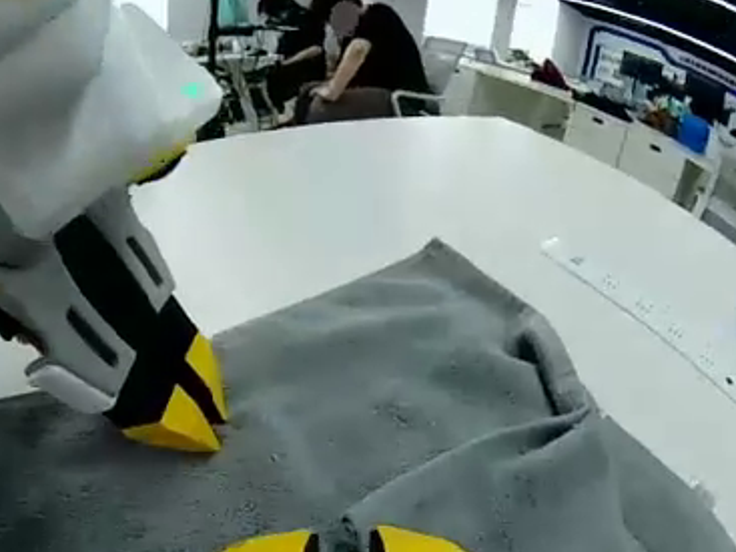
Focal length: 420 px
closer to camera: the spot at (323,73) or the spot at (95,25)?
the spot at (95,25)

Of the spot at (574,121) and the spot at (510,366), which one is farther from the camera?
the spot at (574,121)

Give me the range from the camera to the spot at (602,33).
5144 millimetres

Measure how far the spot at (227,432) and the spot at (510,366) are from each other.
167 millimetres

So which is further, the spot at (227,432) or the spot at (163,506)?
the spot at (227,432)

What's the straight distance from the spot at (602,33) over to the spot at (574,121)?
4652 millimetres

